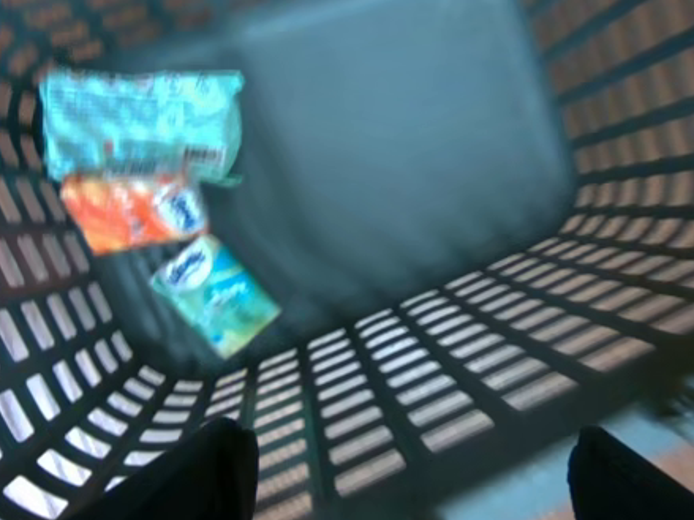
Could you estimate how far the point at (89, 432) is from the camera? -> 0.278 meters.
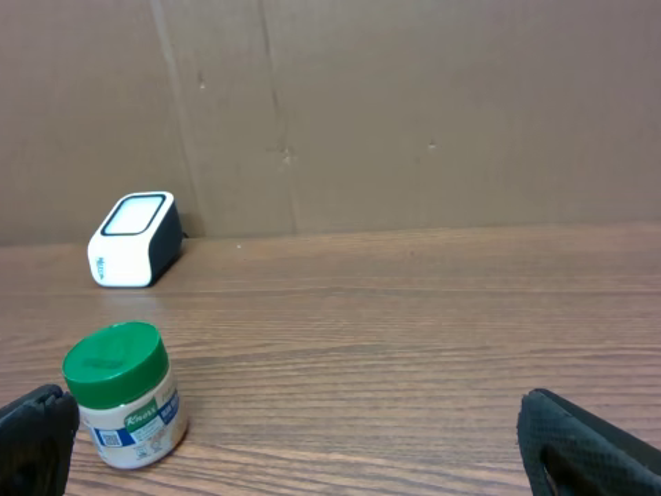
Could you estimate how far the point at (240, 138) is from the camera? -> 0.618 meters.
